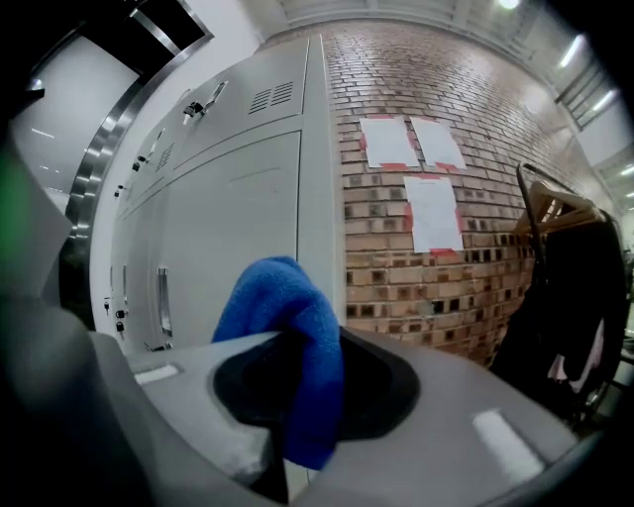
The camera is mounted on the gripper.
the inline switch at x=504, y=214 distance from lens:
no inline switch visible
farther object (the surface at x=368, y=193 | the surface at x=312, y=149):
the surface at x=368, y=193
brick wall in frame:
yes
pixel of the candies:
not in this picture
